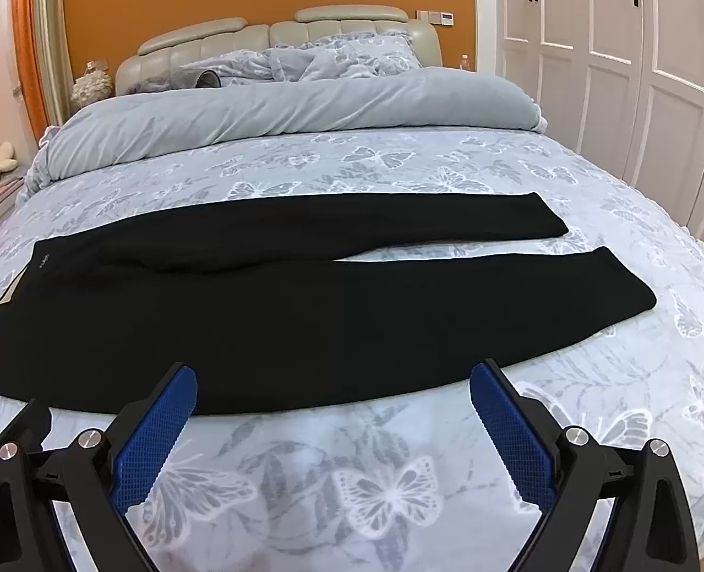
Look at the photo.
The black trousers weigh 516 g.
Can you tell how far the surface at column 220, row 60 is from the camera? 1140 mm
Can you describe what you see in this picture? A pair of black trousers lies flat on a bed with pale butterfly-print bedding, with my two blue-padded gripper jaws in front and white cupboard doors to the right.
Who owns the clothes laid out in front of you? I can't tell from a photo.
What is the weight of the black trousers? 516 g
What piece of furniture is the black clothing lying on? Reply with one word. Bed
Tell me how far into the scene the headboard near column 278, row 33 sits, measured from the camera. 1424 mm
